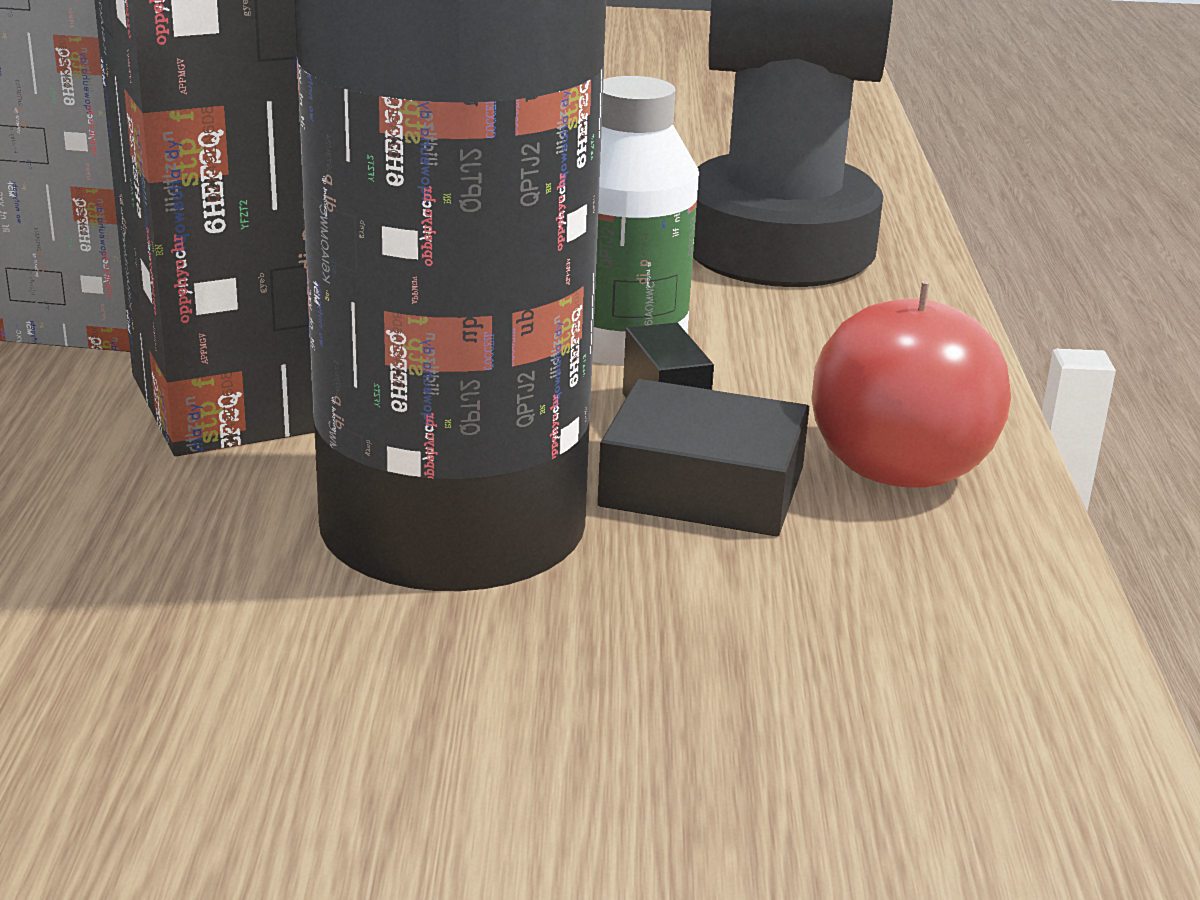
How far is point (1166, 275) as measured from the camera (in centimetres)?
321.9

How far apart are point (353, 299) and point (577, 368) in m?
0.072

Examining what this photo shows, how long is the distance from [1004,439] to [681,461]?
143 mm

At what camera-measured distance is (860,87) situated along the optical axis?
3.375 ft

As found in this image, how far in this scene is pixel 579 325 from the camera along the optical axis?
0.513 meters

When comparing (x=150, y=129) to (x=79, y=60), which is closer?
(x=150, y=129)

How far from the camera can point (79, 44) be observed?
61.2cm

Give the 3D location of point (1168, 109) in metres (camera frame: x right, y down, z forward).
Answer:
(1.385, -0.829, 4.170)

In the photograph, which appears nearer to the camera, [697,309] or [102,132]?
[102,132]

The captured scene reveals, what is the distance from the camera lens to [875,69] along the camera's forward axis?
0.720 m

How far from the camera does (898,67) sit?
4407 mm

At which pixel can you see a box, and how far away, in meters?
[703,456], 0.559 meters

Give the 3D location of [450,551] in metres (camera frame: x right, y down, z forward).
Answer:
(-0.046, 0.031, 0.522)

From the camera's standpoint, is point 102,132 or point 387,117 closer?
point 387,117

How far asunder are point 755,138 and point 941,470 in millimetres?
226

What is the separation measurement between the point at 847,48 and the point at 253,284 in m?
0.278

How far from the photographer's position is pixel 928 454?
0.567 meters

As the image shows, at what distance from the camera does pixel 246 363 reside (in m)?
0.592
